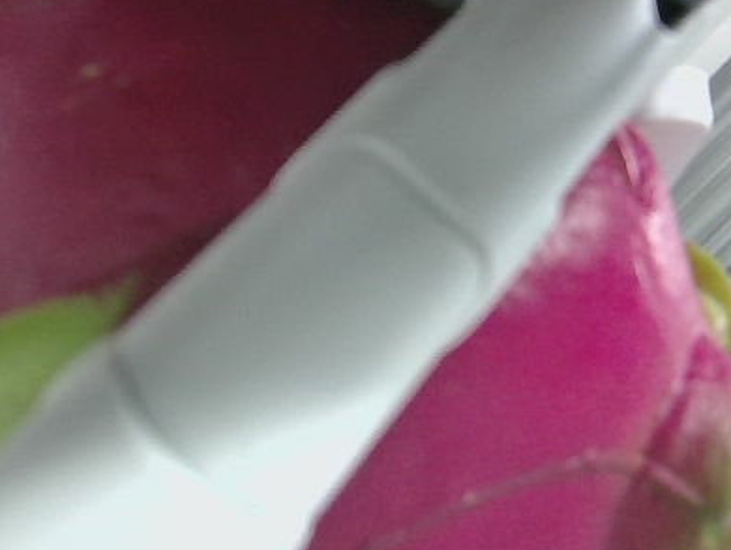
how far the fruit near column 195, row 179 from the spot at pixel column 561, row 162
Roughly 0.035 meters

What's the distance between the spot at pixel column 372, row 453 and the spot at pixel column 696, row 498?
Roughly 0.039 meters

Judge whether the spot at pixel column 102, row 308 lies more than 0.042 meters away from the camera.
Yes

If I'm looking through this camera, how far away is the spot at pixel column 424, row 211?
Roughly 0.065 meters

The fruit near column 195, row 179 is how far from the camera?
Roughly 0.084 meters

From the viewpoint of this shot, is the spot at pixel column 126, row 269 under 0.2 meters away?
Yes

